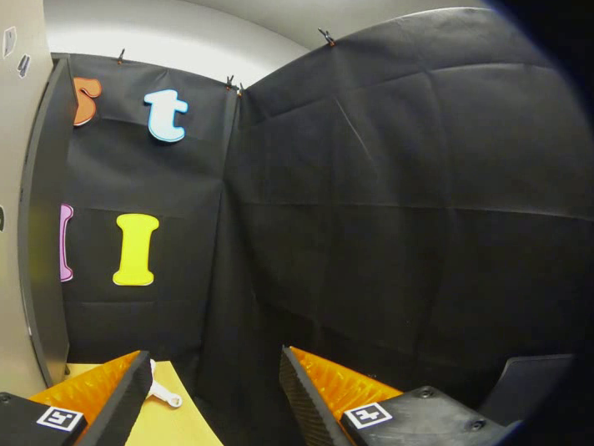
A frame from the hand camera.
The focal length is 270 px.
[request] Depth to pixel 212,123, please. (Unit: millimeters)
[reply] 1115 millimetres
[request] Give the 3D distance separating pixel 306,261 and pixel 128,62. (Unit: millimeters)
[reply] 1156 millimetres
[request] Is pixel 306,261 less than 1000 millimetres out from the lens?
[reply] yep
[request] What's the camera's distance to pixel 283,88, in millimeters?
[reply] 916 millimetres
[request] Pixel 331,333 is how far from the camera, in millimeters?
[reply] 702 millimetres
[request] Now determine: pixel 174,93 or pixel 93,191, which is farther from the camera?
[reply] pixel 174,93
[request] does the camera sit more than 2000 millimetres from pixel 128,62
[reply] nope
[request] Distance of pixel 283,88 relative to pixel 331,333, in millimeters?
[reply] 955 millimetres
